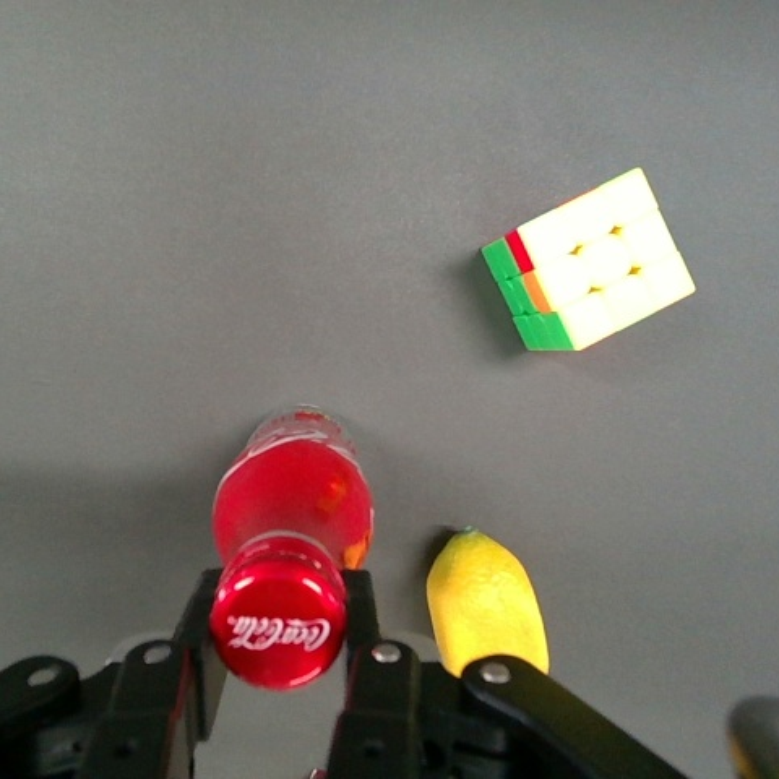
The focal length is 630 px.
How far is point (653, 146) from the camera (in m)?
0.301
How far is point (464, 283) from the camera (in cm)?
30.3
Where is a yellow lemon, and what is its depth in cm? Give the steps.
Position in the image: (487, 599)
Edge pixels: (431, 616), (536, 595)
Apparent span = √((536 − 431)² + (616 − 595)²) = 107 px
Physical span ≈ 4.7 cm
Depth = focal length × physical span ÷ apparent span = 630 × 4.7 ÷ 107 = 27.7 cm
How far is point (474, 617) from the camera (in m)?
0.267
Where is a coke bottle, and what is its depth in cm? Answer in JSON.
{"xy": [289, 507], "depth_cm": 16.3}
